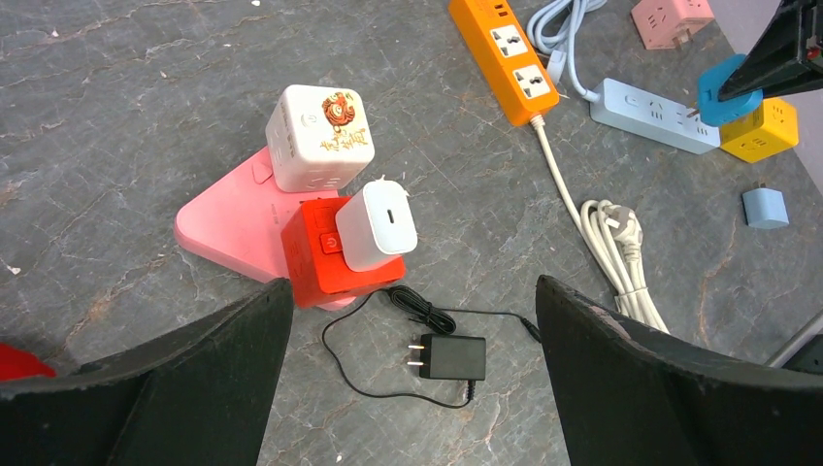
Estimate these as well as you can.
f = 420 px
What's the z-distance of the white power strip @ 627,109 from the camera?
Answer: 46.8 cm
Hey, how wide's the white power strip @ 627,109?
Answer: 5.0 cm
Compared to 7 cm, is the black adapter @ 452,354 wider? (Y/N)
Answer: N
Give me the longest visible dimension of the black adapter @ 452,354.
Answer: 5.3 cm
